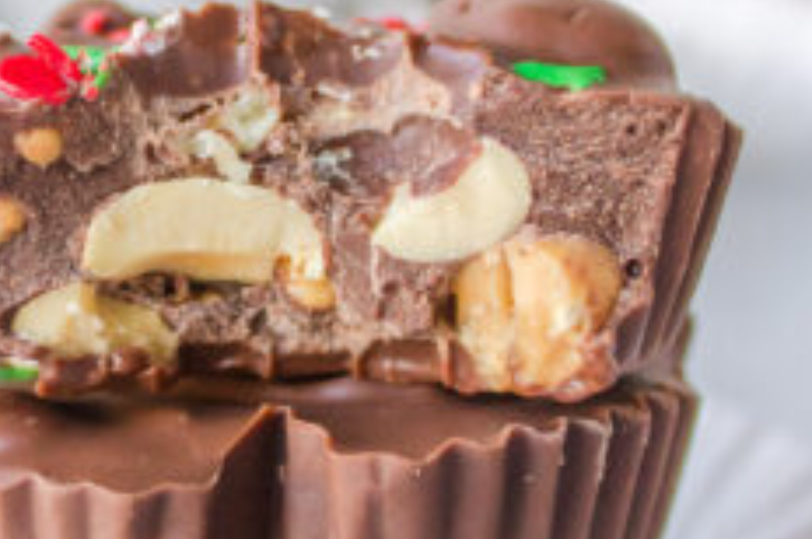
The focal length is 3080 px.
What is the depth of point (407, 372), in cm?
20.3
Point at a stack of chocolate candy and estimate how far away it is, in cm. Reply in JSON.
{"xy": [264, 470], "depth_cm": 19.8}
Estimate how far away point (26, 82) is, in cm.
19.7
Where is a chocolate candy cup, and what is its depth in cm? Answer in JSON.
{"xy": [281, 197], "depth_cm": 20.1}
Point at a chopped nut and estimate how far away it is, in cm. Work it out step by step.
Pixel: (201, 232)
Edge pixels: (89, 229), (320, 239)
Span in the image = sqrt((320 - 89)^2 + (239 - 229)^2) = 231 px
Physical span ≈ 1.5 cm
Depth = focal length * physical span / span in the image = 3080 * 1.5 / 231 = 20.0 cm
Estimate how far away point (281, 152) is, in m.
0.201
